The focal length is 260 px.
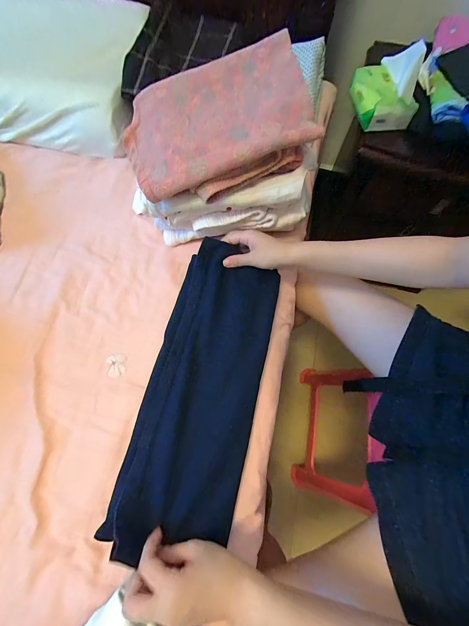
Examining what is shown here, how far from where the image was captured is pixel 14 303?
44.3 centimetres

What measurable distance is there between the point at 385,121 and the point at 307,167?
316 mm

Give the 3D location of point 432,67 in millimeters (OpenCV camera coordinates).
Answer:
(457, -566, 597)

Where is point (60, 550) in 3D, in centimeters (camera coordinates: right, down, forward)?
(-22.3, 30.5, 33.3)

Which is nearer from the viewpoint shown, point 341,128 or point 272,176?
point 272,176

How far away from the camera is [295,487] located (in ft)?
2.489

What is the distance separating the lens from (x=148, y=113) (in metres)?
0.384

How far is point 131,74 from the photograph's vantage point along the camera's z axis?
50.8 cm

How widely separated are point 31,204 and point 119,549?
0.604 m

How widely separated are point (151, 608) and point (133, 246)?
0.487 metres

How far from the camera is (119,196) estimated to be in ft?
1.746

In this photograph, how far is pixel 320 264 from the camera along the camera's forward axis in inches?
15.30

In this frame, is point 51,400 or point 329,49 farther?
point 329,49

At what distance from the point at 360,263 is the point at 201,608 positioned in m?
0.436

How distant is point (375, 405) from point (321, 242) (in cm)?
28.8

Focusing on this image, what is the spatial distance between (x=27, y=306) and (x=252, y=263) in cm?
38.9

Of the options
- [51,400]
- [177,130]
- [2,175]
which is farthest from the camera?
[2,175]

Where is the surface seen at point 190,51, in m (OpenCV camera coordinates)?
(-0.109, -0.644, 0.637)

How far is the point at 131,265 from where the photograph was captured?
471 millimetres

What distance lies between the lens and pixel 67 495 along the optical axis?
0.356 metres

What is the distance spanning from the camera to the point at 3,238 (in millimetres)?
490

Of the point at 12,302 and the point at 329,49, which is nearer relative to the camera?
the point at 12,302

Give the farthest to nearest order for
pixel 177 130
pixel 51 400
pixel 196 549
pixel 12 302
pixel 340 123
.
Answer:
pixel 340 123
pixel 12 302
pixel 51 400
pixel 177 130
pixel 196 549
